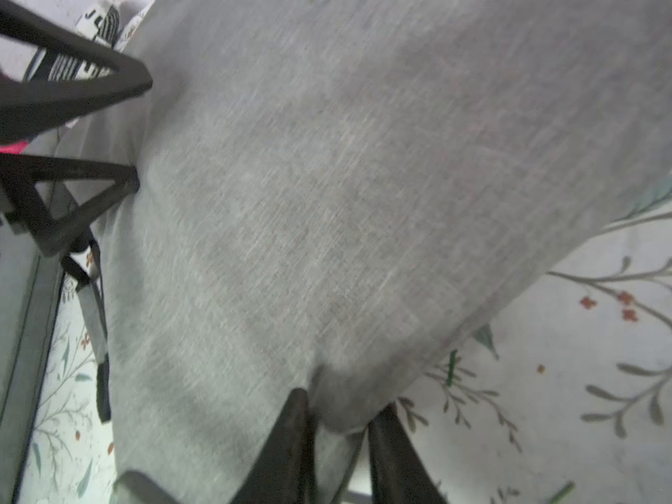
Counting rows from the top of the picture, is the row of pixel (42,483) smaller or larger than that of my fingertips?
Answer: Larger.
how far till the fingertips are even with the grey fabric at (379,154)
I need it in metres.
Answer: Approximately 0.044 m.
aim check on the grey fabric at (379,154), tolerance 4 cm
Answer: no
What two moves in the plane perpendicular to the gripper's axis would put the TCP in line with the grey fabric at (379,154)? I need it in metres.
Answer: 0.014 m right and 0.070 m up.
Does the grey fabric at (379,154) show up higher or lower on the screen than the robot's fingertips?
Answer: Higher.
